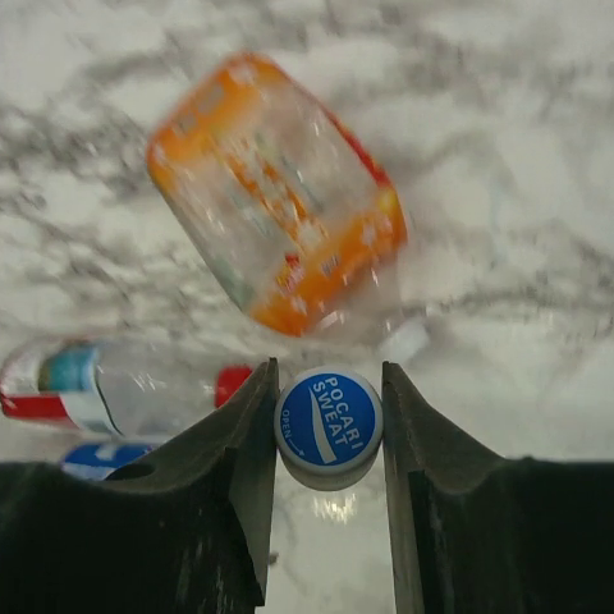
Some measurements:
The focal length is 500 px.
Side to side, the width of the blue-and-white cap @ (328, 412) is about 27 mm.
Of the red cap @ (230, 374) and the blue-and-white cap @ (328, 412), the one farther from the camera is the red cap.
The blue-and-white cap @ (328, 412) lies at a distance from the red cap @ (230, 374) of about 192 mm.
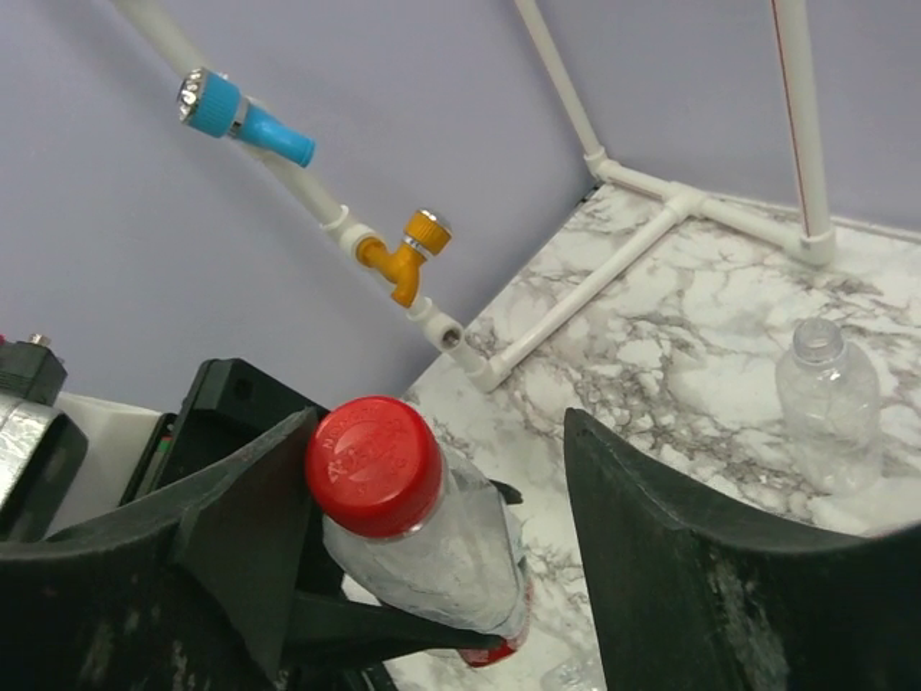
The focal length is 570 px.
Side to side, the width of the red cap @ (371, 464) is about 29 mm.
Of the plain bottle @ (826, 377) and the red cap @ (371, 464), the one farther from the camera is the plain bottle.
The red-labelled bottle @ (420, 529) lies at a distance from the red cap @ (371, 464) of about 28 mm.
